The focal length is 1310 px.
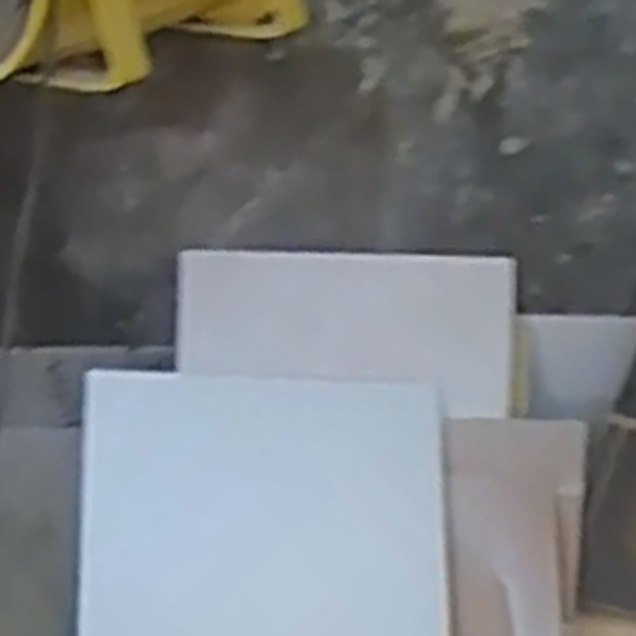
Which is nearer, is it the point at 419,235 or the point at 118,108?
the point at 118,108

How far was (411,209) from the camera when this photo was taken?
6.238 ft

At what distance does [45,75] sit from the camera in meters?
1.215

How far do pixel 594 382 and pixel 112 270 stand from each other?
0.748m

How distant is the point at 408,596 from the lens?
1909 mm

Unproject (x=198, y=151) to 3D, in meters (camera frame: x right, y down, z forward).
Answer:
(-0.162, -0.225, 1.760)

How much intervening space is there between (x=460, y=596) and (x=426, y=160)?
2.049ft

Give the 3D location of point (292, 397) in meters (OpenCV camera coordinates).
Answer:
(-0.037, 0.115, 1.924)

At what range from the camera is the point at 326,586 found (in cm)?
191.3

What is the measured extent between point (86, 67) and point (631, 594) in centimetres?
129.3

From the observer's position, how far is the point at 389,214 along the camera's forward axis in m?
1.900

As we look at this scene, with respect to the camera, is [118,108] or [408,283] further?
[408,283]

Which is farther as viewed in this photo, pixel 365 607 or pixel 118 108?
pixel 365 607

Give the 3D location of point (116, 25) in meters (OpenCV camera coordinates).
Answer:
(-0.185, -0.269, 1.189)

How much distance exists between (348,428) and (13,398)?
1.592 feet

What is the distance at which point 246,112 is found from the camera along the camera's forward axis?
1743mm

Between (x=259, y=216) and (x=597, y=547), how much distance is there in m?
0.745

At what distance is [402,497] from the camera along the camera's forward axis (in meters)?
1.933

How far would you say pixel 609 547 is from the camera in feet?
6.770

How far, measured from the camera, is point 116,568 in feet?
6.121

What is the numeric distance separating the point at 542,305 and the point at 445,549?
15.38 inches
